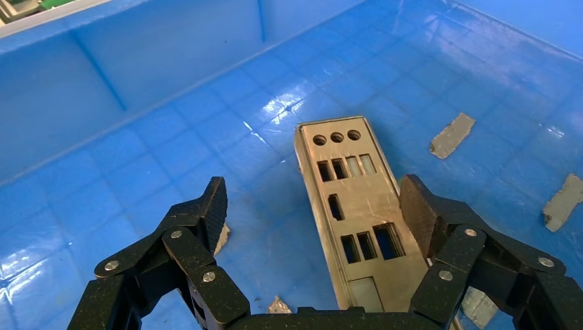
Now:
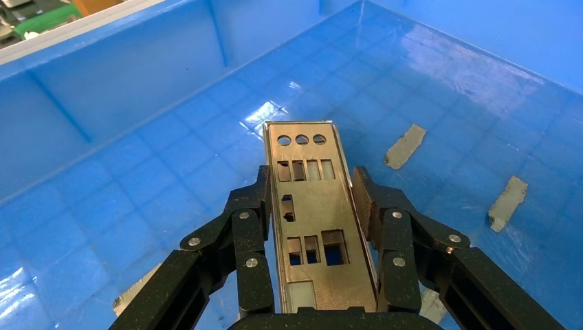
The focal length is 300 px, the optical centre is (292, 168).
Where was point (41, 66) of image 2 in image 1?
[84, 26]
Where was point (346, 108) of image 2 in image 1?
[389, 92]
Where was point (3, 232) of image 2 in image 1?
[38, 196]
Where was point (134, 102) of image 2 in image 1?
[171, 72]
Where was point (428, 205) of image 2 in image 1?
[477, 198]
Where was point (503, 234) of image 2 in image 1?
[560, 235]
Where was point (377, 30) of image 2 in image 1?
[422, 13]
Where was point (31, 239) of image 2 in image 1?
[66, 205]
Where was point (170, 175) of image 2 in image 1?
[205, 150]
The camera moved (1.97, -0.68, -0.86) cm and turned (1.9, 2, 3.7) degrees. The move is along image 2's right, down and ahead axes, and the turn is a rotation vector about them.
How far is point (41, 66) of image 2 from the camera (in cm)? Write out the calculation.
Match in image 1: (84, 26)
Lens distortion: small
Without the rotation = (84, 26) rotated by (-1.9, -2, -3.7) degrees = (63, 49)
Shift in x = 63 - 41 = 22 px
Pixels from centre = 63 - 292 = -229 px
Depth = (focal length * move right - pixels from centre * move ahead) / shift = (300 * 1.97 - (-229) * (-0.86)) / 22 = (591 - 196.94) / 22 = 394.06 / 22 = 17.9 cm
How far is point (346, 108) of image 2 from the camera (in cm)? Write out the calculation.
Match in image 1: (389, 92)
Lens distortion: small
Without the rotation = (389, 92) rotated by (-1.9, -2, -3.7) degrees = (372, 98)
Shift in x = 372 - 346 = 26 px
Pixels from centre = 372 - 292 = 80 px
Depth = (focal length * move right - pixels from centre * move ahead) / shift = (300 * 1.97 - 80 * (-0.86)) / 26 = (591 - (-68.8)) / 26 = 659.8 / 26 = 25.4 cm
